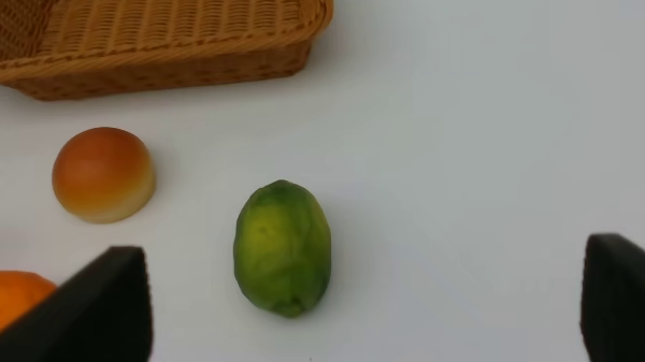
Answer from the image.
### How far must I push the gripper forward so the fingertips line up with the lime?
About 21.3 cm

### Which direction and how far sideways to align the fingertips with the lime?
Left by 3.7 cm

